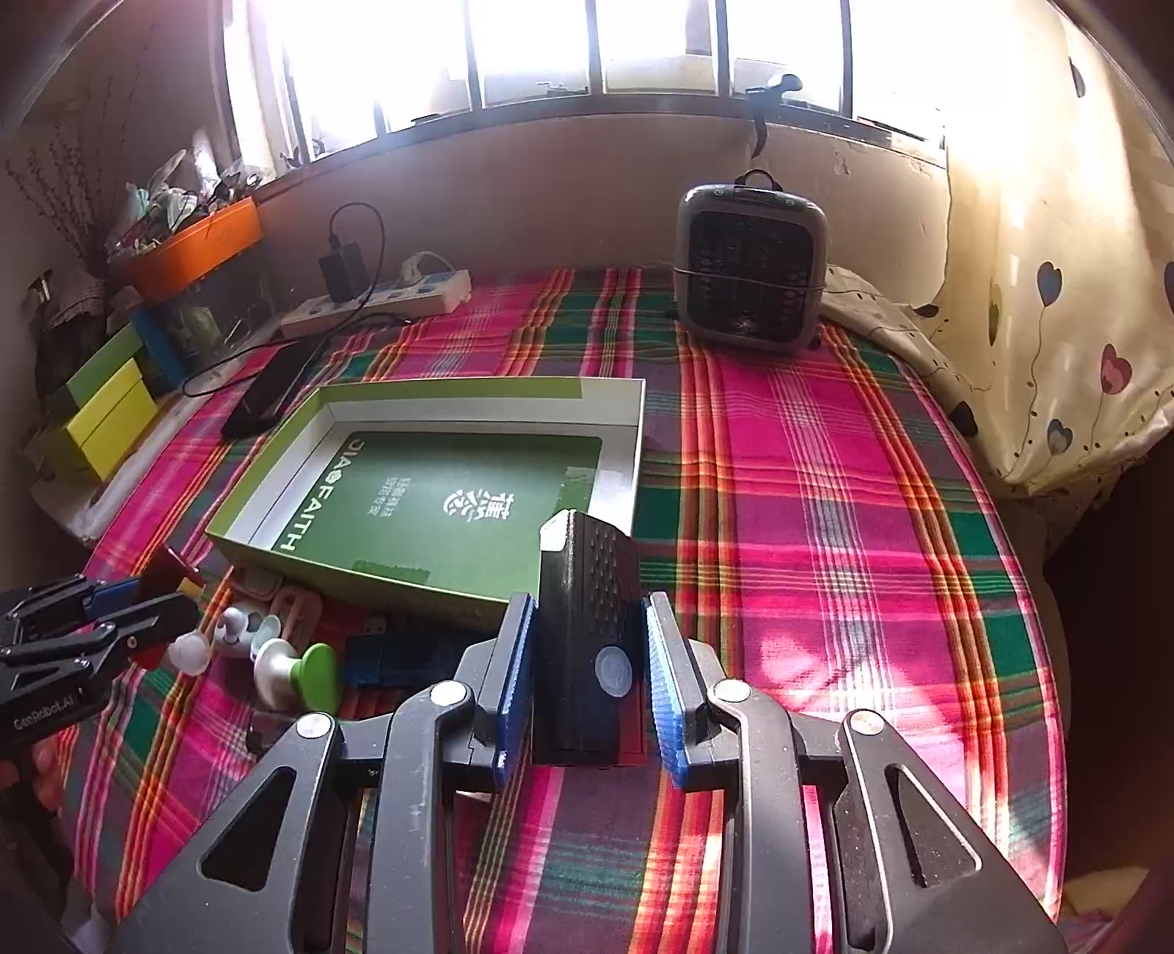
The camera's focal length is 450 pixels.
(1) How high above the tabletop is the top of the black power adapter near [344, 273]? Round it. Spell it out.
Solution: Four inches.
